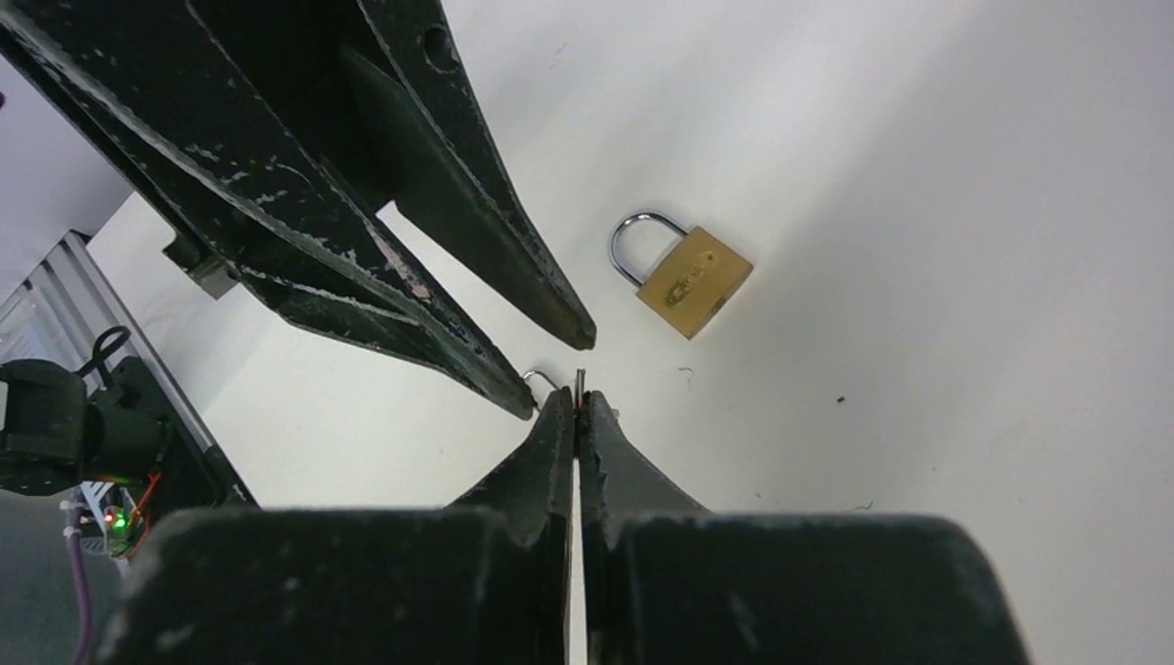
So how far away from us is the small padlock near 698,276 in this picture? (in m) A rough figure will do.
About 0.42 m.
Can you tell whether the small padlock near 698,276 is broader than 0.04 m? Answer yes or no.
Yes.
